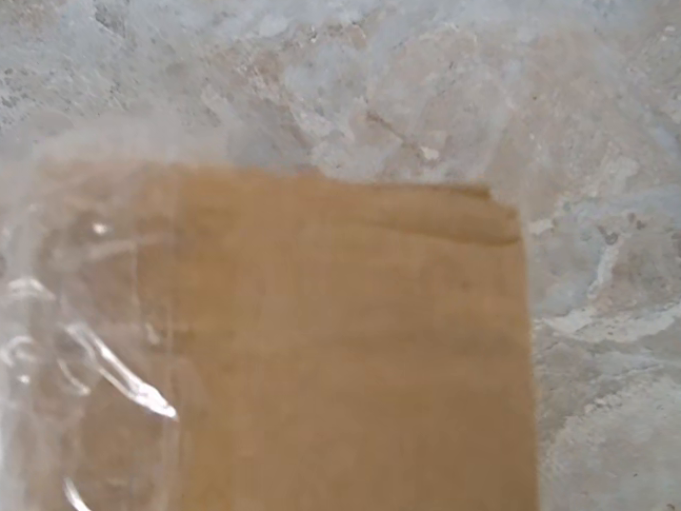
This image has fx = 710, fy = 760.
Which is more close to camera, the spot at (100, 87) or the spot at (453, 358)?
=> the spot at (453, 358)
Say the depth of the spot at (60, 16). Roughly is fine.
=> around 0.30 m
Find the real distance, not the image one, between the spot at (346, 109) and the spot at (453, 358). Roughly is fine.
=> around 0.23 m
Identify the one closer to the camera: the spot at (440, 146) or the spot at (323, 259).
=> the spot at (323, 259)
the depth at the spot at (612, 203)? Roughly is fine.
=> around 0.33 m
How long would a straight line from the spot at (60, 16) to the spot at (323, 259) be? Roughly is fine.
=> around 0.25 m
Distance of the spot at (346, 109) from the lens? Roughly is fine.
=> around 0.31 m
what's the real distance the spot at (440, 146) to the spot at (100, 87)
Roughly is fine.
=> around 0.14 m
